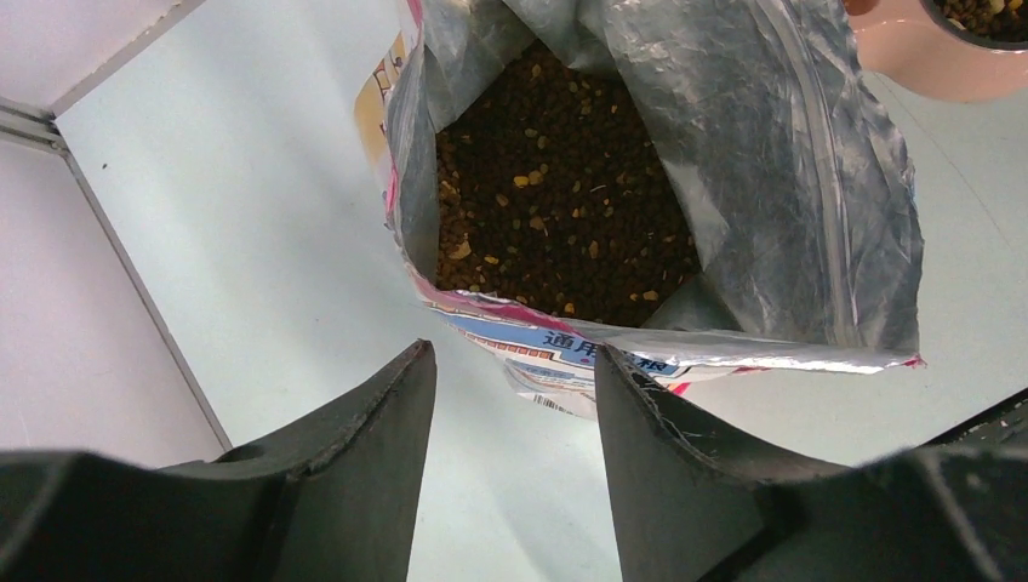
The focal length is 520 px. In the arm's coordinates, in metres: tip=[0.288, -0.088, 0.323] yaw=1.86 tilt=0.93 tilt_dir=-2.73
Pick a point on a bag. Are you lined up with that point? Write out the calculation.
Bag: pixel (780, 144)
Spot straight below the gripper: (529, 345)
Gap right in the image ≈ 0.096 m
Gap up in the image ≈ 0.077 m
Image right, in the arm's axes = (cos(yaw), sin(yaw)) = (cos(1.86), sin(1.86)) = (-0.285, 0.958)
Image up, in the arm's axes = (-sin(yaw), cos(yaw)) = (-0.958, -0.285)
Move = gap right × image right + gap up × image up = 0.096 × (-0.285, 0.958) + 0.077 × (-0.958, -0.285) = (-0.101, 0.070) m
New position = tip + move = (0.288, -0.088) + (-0.101, 0.070) = (0.187, -0.018) m
Distance to move = √((-0.101)² + 0.070²) = 0.123 m
Lined up (within 0.02 m)? 0.123 ≥ 0.02, so no
